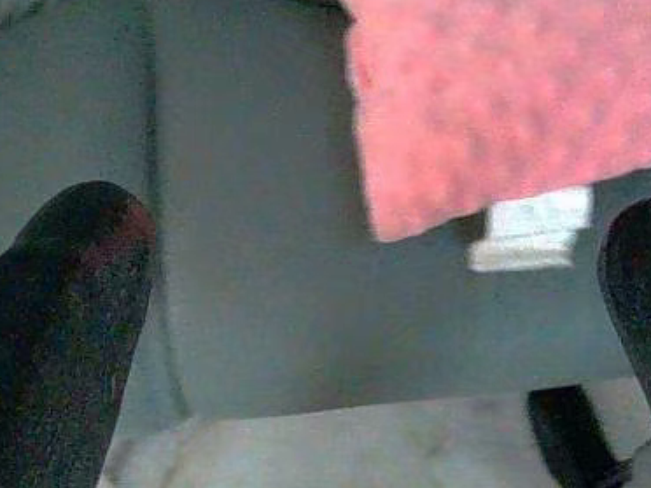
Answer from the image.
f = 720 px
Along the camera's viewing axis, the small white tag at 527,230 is 29cm out.
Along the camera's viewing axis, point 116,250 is 9cm out.
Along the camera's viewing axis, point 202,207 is 32cm out.
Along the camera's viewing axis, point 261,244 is 31cm out.
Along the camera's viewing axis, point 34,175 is 32cm out.
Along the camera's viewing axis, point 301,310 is 31cm out.
